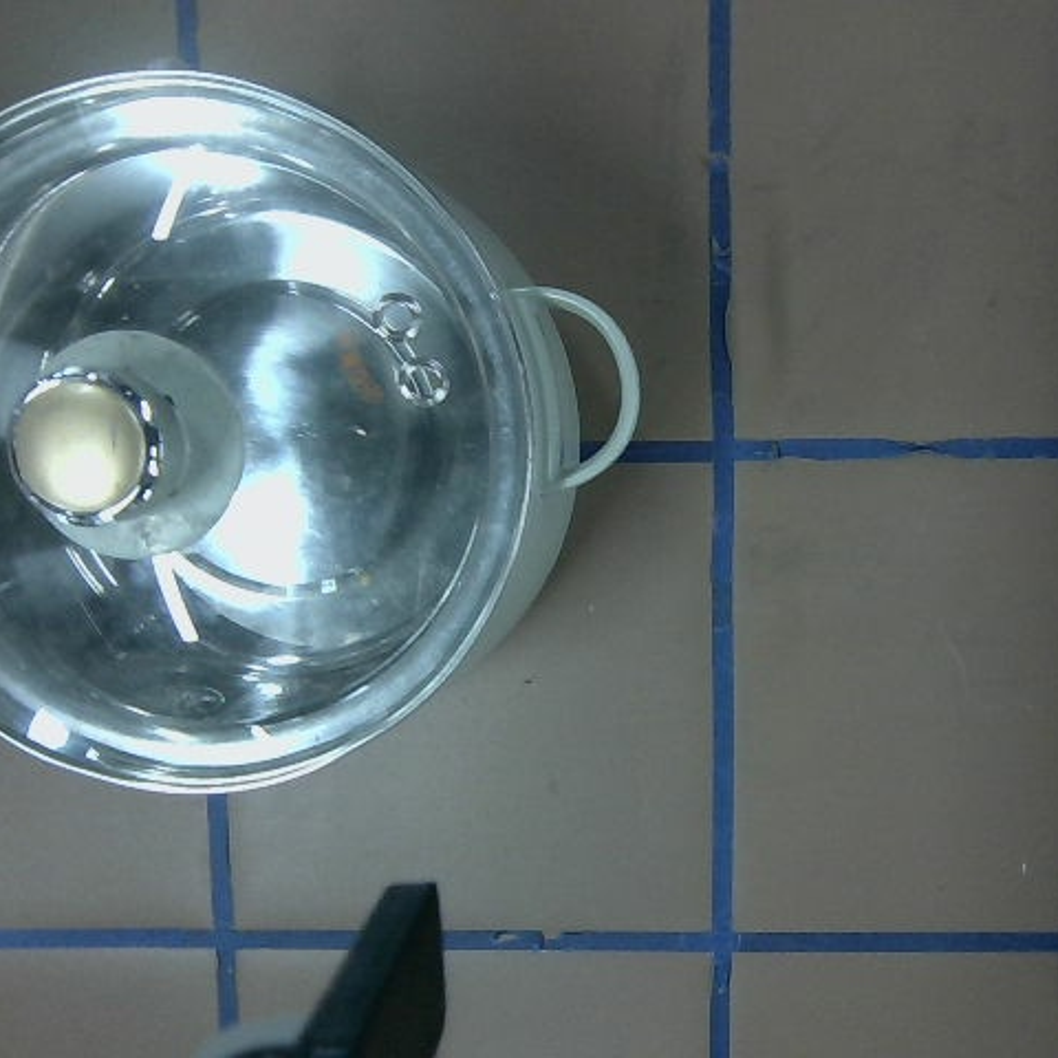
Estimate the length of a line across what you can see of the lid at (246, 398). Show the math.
Actual size ≈ 23.3 cm
Edges: (246, 84), (246, 783)
Size in pixels = 783 - 84 = 699 px
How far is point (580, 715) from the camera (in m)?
0.487
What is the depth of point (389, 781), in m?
0.491
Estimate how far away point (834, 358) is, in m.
0.469
